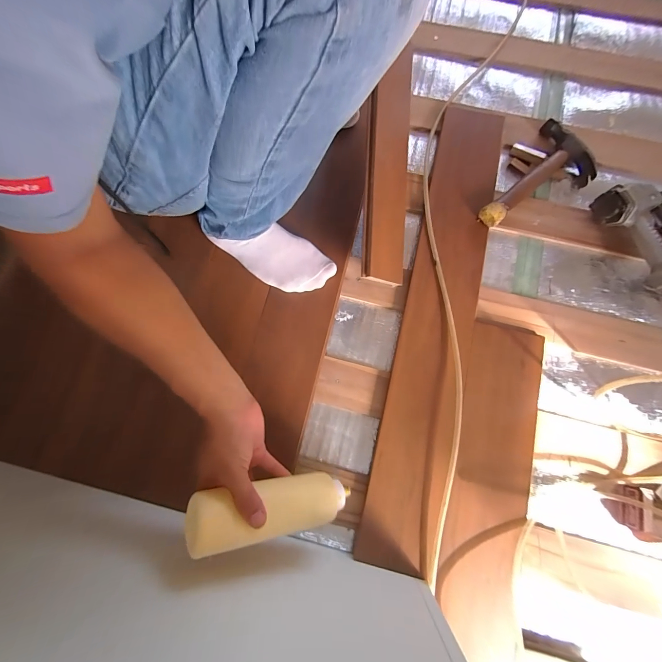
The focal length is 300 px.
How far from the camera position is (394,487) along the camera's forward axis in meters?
0.47

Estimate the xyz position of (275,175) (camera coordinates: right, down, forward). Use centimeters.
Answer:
(-5.9, -16.5, 32.0)

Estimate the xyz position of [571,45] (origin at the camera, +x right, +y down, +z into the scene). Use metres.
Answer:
(0.535, -0.635, 0.670)

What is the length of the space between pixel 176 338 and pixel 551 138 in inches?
30.80

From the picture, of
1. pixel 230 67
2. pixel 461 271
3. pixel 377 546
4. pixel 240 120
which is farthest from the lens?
pixel 461 271

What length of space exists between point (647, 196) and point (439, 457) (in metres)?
0.57

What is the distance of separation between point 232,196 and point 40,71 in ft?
0.77

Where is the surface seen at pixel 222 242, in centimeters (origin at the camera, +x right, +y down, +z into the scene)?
(-18.7, -15.3, 51.7)

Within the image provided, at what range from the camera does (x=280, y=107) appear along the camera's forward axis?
0.739 feet

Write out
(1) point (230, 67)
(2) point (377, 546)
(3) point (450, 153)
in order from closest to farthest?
(1) point (230, 67), (2) point (377, 546), (3) point (450, 153)

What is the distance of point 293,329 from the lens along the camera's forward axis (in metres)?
0.54

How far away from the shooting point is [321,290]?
546mm

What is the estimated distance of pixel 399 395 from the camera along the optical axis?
1.617ft

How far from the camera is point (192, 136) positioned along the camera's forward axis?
272mm

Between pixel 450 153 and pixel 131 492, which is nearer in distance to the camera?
pixel 131 492

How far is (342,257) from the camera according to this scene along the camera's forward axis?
1.796ft

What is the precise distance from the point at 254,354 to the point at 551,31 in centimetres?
97.2

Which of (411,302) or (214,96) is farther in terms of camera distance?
(411,302)

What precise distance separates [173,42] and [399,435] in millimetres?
505

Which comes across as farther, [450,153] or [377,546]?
[450,153]

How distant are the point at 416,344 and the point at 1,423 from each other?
691 millimetres

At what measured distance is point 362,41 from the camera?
0.628 ft

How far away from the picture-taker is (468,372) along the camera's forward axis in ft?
1.62
